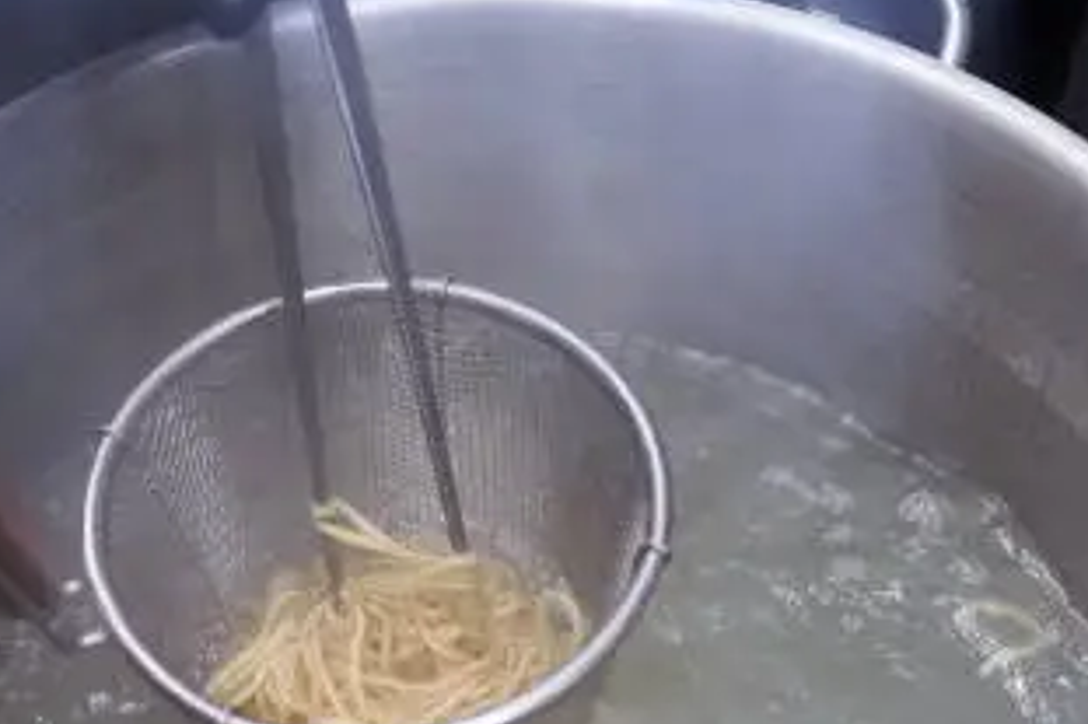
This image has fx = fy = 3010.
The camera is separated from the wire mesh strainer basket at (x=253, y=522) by 92 cm.
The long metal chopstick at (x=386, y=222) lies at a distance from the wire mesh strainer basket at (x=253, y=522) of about 16 cm.
